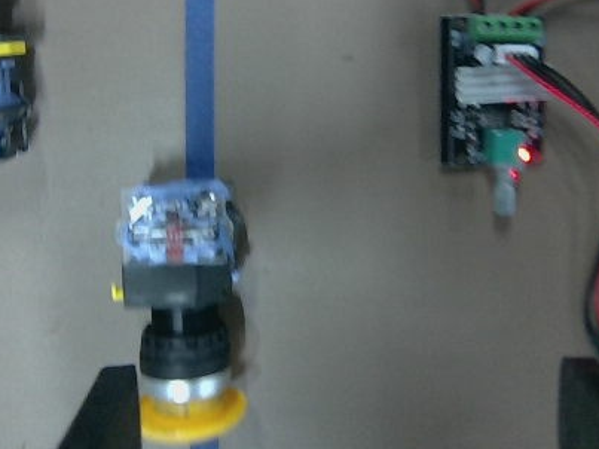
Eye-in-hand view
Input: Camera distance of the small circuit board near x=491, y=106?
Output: 23.0 centimeters
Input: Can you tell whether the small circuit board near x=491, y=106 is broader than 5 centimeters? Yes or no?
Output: no
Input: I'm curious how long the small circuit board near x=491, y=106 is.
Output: 4.8 centimeters
